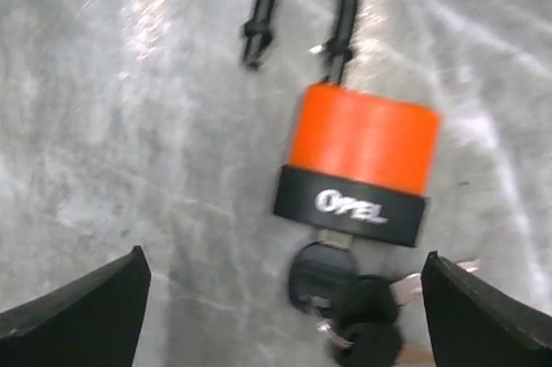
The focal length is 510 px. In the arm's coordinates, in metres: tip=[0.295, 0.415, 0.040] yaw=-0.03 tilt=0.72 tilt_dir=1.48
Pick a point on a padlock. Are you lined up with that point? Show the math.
Padlock: pixel (356, 171)
Spot straight below the gripper: (282, 248)
Error right in the image ~ 0.022 m
Error up in the image ~ 0.029 m
Image right, in the arm's axes = (cos(yaw), sin(yaw)) = (cos(-0.03), sin(-0.03)) = (1.000, -0.030)
Image up, in the arm's axes = (-sin(yaw), cos(yaw)) = (0.030, 1.000)
Move = error right * image right + error up * image up = 0.022 * (1.000, -0.030) + 0.029 * (0.030, 1.000) = (0.023, 0.028) m
Target = tip + move = (0.295, 0.415) + (0.023, 0.028) = (0.318, 0.443) m
Length of the move = sqrt(0.023**2 + 0.028**2) = 0.036 m
Lined up (within 0.02 m)? 0.036 >= 0.02, so no
